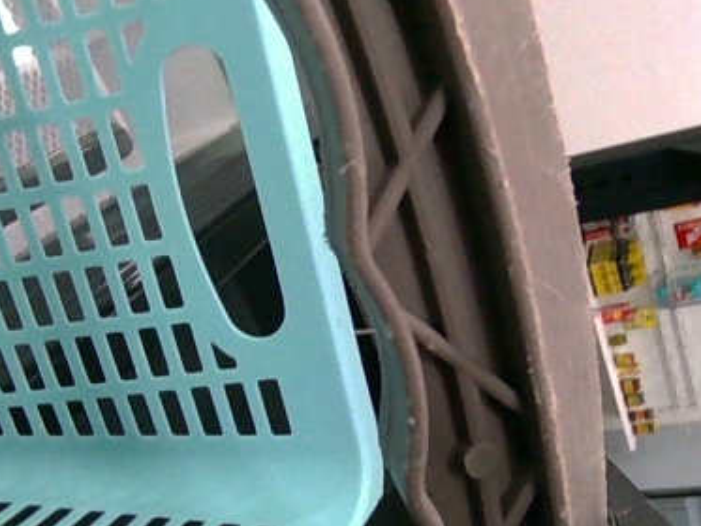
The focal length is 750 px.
(1) Is the gap between the camera and the teal basket at 62,226 smaller than 16 centimeters?
1. No
2. Yes
Solution: 1
(2) Okay, how far behind the spot at pixel 232,59 does the spot at pixel 87,275 sit?
1. 3 centimeters
2. 5 centimeters
Solution: 2
(3) Please tell me the depth of the spot at pixel 288,149 as seen from the camera.
1. 12 centimeters
2. 26 centimeters
Solution: 2
